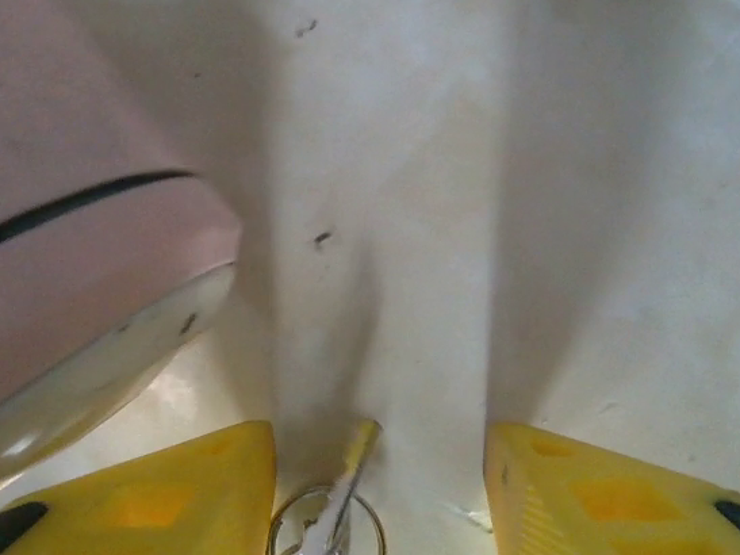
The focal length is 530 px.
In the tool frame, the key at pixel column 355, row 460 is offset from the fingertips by 0.5 cm left, 0.4 cm down and 0.0 cm forward.
